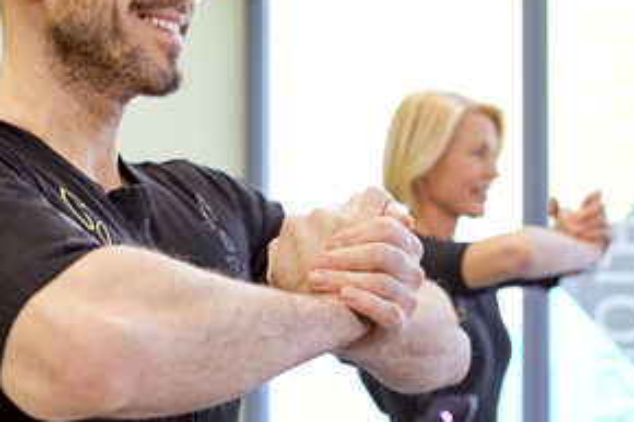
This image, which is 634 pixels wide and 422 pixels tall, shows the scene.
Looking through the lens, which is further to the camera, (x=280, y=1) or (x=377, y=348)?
(x=280, y=1)

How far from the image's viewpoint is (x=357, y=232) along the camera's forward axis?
1118 mm

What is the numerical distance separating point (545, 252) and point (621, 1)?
6.30ft

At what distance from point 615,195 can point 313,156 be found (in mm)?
1184

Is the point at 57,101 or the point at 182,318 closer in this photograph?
the point at 182,318

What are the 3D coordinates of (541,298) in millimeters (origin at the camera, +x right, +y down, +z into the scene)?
(782, 305, 4105)

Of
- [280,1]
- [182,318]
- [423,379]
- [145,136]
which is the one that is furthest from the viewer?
[280,1]

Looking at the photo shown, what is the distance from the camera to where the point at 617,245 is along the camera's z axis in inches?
158

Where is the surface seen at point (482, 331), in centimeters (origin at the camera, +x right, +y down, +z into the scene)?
(36, 26, 255)

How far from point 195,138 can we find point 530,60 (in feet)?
4.02

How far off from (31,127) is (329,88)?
3301 millimetres

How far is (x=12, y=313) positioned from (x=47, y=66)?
0.51 meters

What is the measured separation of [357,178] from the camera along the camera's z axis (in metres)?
4.51

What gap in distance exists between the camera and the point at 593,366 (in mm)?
4029

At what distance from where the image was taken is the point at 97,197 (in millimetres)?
1282

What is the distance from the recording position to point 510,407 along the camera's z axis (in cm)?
414

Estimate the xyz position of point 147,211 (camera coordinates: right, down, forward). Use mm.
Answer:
(-192, 0, 1337)

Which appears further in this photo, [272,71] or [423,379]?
[272,71]

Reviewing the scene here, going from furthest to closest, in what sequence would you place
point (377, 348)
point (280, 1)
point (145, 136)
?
point (280, 1)
point (145, 136)
point (377, 348)

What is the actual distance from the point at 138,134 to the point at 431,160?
1.36m

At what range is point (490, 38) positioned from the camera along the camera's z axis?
4.29m

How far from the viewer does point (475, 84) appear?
4.30 meters

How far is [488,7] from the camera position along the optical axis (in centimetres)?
430
